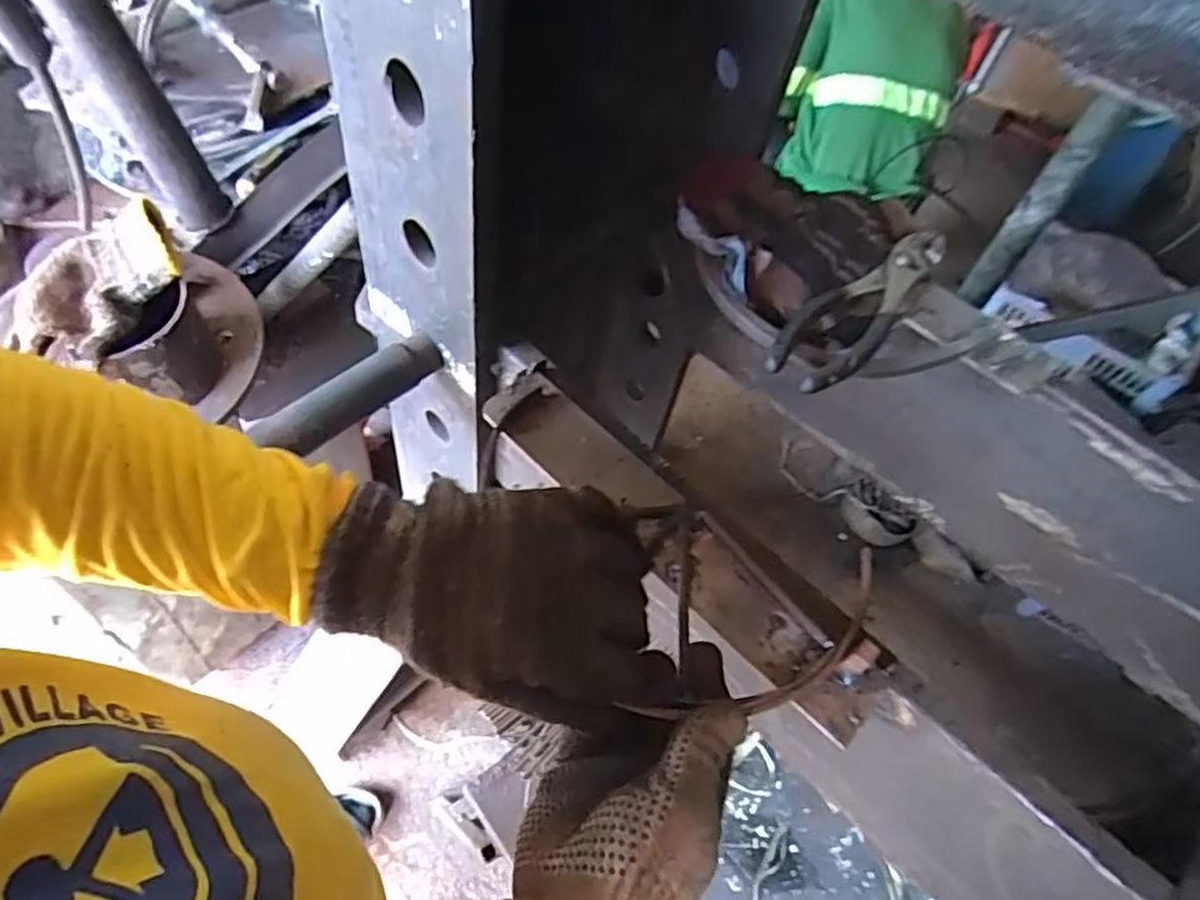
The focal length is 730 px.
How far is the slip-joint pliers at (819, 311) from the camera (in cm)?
50.9
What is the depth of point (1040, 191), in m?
0.98
